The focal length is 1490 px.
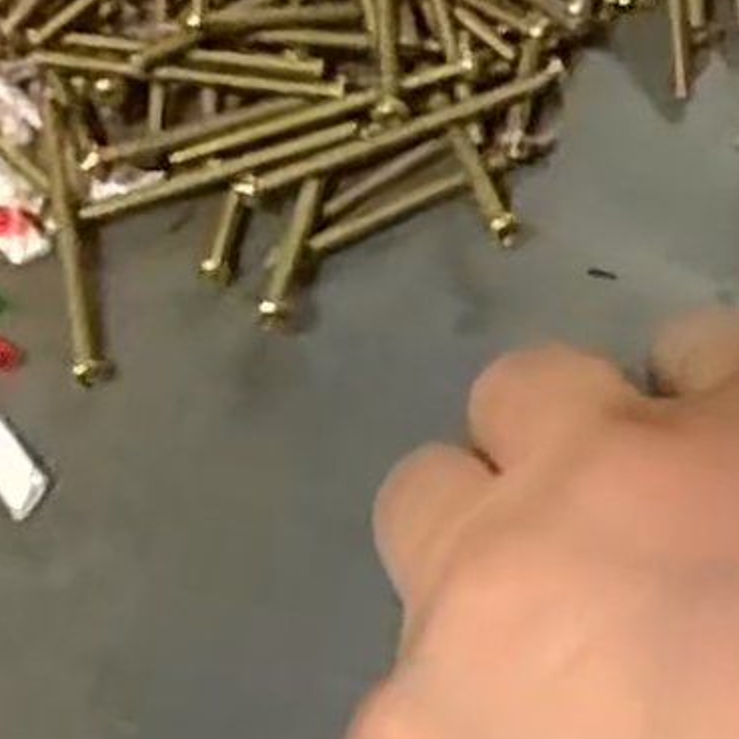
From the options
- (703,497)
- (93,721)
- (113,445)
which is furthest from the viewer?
(113,445)

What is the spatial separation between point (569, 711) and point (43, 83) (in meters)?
0.182

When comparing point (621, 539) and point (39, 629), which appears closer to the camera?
point (621, 539)

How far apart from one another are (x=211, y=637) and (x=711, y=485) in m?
0.108

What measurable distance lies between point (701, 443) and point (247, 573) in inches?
4.13

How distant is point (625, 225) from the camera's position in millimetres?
260

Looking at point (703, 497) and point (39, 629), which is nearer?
point (703, 497)

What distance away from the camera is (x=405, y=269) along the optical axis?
0.258 m

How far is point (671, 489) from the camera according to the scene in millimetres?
141

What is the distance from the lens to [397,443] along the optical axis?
0.796ft

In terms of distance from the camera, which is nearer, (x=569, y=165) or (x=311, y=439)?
(x=311, y=439)

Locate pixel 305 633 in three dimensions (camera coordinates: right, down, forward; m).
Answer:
(-0.009, 0.039, 0.227)

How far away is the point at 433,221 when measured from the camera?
261 millimetres

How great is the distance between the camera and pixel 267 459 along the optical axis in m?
0.242

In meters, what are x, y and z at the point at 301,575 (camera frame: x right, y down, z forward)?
(-0.010, 0.031, 0.231)

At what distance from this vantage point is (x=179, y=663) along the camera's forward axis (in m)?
0.227

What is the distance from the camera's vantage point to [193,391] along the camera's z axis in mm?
249

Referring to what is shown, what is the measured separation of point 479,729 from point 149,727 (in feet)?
0.316

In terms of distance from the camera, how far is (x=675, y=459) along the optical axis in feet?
0.471

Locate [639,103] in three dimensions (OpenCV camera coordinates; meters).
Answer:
(0.051, -0.050, 0.273)

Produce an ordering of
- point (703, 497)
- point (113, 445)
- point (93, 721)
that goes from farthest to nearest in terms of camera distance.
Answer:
point (113, 445) > point (93, 721) > point (703, 497)

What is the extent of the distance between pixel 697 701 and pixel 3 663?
0.131m

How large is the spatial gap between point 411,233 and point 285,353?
32 mm
